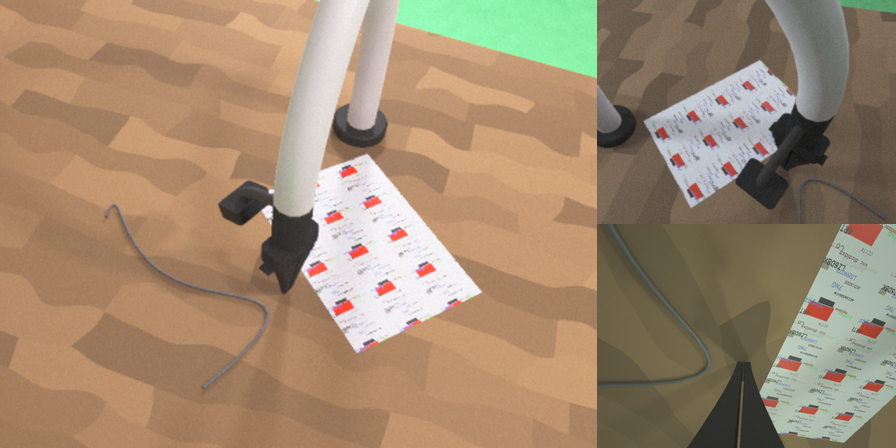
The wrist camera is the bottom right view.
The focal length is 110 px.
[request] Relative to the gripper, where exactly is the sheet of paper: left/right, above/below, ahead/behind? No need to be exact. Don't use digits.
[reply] Eleven centimetres to the right, two centimetres up, one centimetre forward.
